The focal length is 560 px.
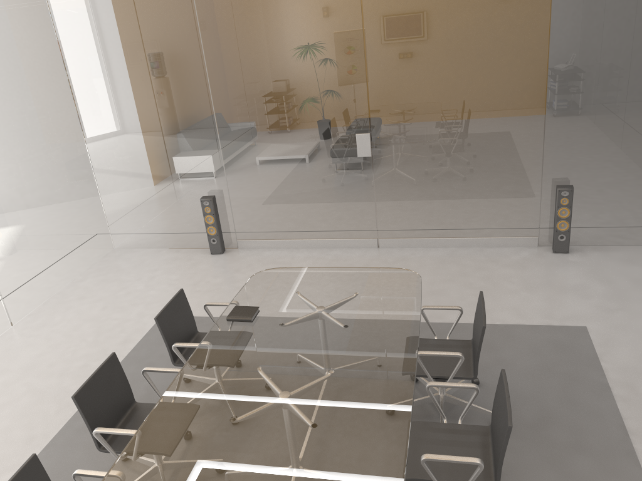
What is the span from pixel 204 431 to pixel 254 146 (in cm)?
395

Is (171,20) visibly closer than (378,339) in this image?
No

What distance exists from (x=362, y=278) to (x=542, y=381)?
146 cm

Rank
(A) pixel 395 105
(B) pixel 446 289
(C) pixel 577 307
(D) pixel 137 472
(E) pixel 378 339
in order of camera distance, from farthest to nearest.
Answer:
(A) pixel 395 105 → (B) pixel 446 289 → (C) pixel 577 307 → (E) pixel 378 339 → (D) pixel 137 472

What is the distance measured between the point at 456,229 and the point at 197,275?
2.90m

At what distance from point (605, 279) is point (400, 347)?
2.91 meters

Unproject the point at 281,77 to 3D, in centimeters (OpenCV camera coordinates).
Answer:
(-42, -170, 580)

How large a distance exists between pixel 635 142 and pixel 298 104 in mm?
3340

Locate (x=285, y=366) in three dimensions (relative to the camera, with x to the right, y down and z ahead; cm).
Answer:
(-20, 73, 321)

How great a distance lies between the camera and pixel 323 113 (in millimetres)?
5856

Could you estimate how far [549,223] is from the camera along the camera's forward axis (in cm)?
583

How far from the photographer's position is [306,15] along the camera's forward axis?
550 centimetres

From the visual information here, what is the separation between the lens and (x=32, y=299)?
580 centimetres

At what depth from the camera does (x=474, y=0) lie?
513 cm

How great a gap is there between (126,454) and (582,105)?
4902mm

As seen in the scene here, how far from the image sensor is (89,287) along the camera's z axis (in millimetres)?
6191

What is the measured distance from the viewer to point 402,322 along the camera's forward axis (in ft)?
11.5

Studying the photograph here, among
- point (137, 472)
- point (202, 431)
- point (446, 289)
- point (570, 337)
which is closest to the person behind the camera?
point (137, 472)

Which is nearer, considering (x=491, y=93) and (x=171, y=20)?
(x=491, y=93)

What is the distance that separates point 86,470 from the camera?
2.72 metres

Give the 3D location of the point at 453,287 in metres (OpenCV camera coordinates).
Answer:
(1.27, 0.45, 5.33)

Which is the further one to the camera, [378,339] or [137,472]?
[378,339]

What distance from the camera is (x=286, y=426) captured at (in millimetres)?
2746
